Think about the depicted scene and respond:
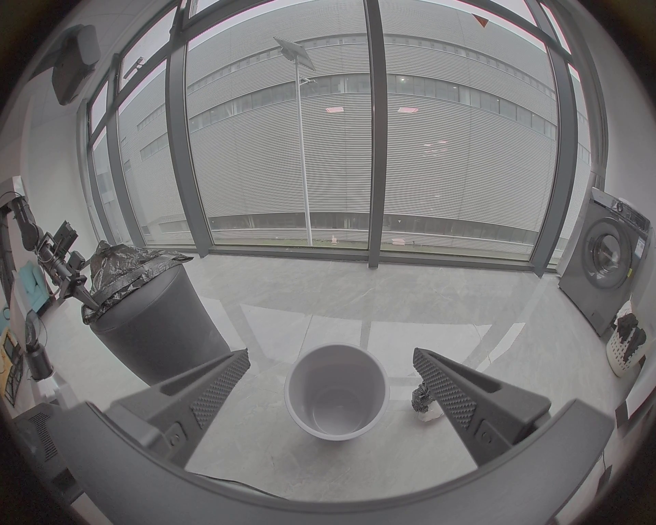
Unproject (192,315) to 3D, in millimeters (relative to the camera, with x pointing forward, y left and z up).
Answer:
(417, 382, -147)

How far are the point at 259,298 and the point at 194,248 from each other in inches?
44.80

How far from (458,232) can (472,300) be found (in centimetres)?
50.9

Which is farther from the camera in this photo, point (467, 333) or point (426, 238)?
point (426, 238)

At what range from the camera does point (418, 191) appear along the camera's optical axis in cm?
99.4

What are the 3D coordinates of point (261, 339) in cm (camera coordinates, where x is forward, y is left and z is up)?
(70.9, 28.5, -33.0)

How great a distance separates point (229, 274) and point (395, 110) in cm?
148.3

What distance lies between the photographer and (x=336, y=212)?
1.183 meters

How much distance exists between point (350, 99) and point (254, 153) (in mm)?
710

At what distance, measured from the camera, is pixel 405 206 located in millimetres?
1065

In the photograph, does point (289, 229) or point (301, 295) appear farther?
point (289, 229)

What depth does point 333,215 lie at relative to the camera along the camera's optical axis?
119.6 cm

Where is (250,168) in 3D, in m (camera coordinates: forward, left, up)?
(1.108, 0.545, 0.675)

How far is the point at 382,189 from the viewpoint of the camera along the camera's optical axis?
904 mm

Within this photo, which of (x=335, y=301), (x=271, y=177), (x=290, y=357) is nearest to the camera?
(x=290, y=357)

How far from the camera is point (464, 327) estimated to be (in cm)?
67.5

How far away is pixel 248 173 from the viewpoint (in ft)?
3.707

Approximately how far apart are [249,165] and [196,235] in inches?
30.11

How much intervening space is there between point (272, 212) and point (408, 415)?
1.380m

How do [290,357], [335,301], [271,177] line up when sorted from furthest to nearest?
[271,177], [335,301], [290,357]

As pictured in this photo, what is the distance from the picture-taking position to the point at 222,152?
1066 mm

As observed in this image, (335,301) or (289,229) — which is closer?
(335,301)

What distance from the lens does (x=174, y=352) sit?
34.0 centimetres
